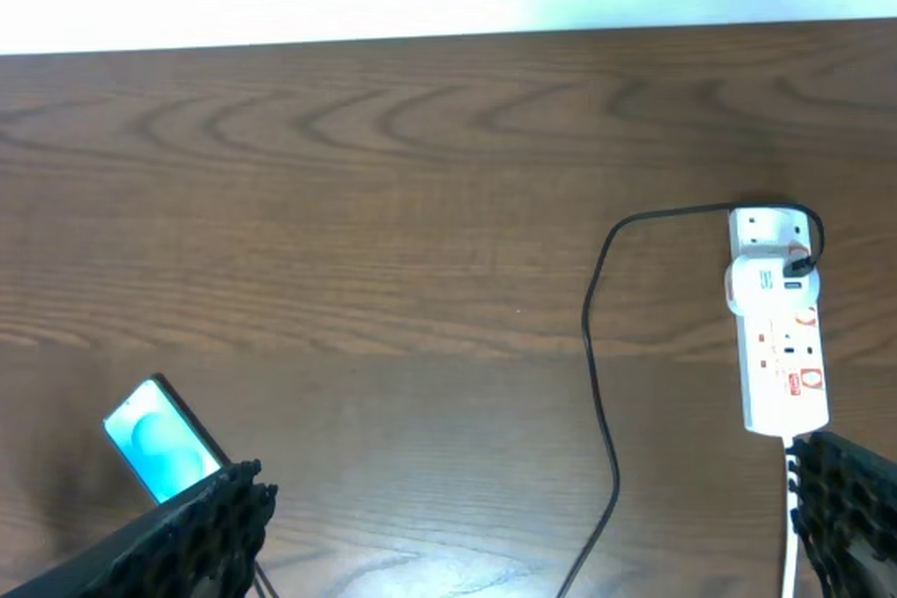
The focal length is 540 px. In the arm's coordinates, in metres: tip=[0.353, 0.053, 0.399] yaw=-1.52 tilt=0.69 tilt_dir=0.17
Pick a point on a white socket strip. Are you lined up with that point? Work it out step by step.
White socket strip: pixel (783, 359)
Where the gripper would land, going straight down: (557, 450)
Error right in the image ≈ 0.194 m
Error up in the image ≈ 0.076 m
Image right, in the arm's axes = (cos(yaw), sin(yaw)) = (cos(-1.52), sin(-1.52)) = (0.051, -0.999)
Image up, in the arm's axes = (-sin(yaw), cos(yaw)) = (0.999, 0.051)
Move = error right × image right + error up × image up = 0.194 × (0.051, -0.999) + 0.076 × (0.999, 0.051) = (0.086, -0.190) m
Goal = tip + move = (0.353, 0.053) + (0.086, -0.190) = (0.439, -0.137) m
Length of the move = √(0.086² + (-0.190)²) = 0.209 m
Lined up (within 0.02 m)? 0.209 ≥ 0.02, so no
